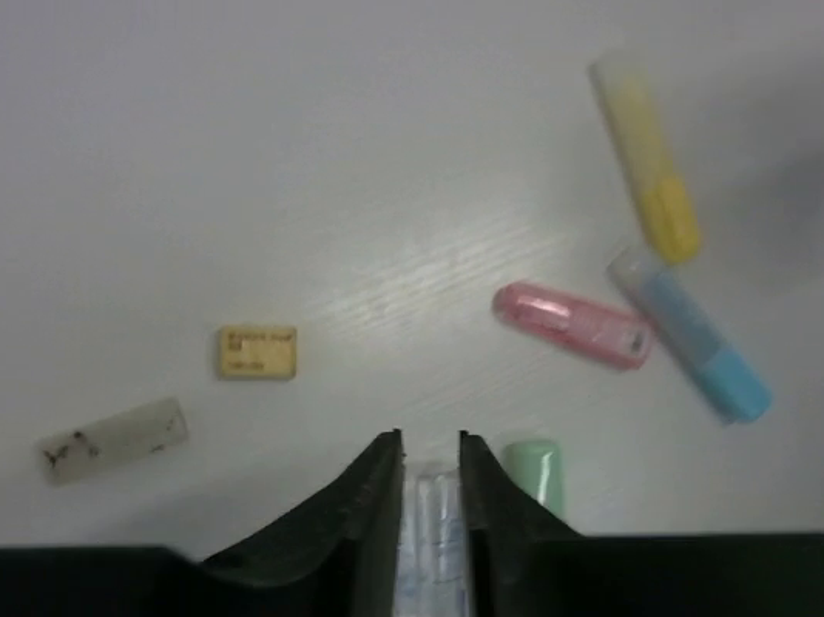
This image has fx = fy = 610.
Along where the gripper points, the separation between its tips and the blue marker at column 730, row 384 is twelve centimetres.
The camera sees the green-capped marker at column 534, row 469 at a depth of thirty centimetres.
In the photo, the blue marker at column 730, row 384 is found to the right of the gripper.
